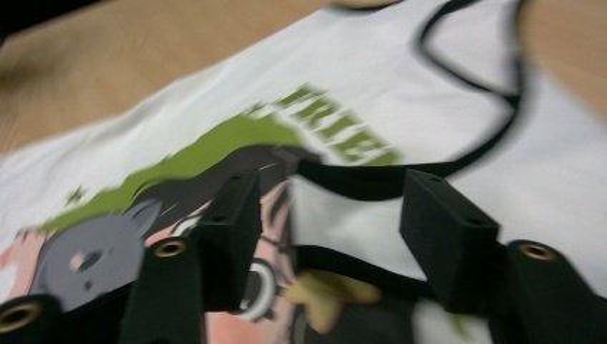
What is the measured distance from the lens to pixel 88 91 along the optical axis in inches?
10.97

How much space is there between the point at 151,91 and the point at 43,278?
0.16 metres

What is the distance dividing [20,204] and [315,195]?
0.19 metres

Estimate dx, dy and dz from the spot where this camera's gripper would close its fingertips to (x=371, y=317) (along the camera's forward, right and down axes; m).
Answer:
(0.004, 0.017, 0.048)

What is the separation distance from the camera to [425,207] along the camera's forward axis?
8.6cm

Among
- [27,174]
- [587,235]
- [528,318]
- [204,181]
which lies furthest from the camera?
[27,174]

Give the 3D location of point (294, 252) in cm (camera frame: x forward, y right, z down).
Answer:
(13.8, -0.4, 3.6)

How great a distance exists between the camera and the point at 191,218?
0.16m

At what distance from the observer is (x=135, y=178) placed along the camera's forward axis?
0.19m

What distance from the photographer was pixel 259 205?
11.1 centimetres

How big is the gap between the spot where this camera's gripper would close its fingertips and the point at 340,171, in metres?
0.04

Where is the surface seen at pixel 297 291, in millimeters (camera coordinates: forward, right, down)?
(127, -2, 49)

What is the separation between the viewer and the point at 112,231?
0.17 m

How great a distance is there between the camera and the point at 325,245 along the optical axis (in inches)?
5.13

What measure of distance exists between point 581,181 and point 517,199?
31mm

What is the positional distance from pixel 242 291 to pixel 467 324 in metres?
0.09

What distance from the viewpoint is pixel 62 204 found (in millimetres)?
187

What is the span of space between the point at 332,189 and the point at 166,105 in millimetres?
152

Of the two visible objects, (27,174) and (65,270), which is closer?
(65,270)

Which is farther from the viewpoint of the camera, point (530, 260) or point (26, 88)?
point (26, 88)

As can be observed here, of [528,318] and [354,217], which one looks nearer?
[528,318]

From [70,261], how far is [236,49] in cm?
20.6

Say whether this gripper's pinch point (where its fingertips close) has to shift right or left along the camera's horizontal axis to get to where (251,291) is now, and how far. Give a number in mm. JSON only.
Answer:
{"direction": "left", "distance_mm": 31}

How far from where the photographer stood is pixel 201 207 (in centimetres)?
16.7

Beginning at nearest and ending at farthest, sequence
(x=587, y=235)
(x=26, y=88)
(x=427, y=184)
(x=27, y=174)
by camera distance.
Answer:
(x=427, y=184) → (x=587, y=235) → (x=27, y=174) → (x=26, y=88)

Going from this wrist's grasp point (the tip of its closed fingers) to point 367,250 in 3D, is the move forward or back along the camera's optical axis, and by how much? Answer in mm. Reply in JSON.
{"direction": "forward", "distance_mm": 20}

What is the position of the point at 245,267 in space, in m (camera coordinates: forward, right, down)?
(0.083, -0.015, 0.026)
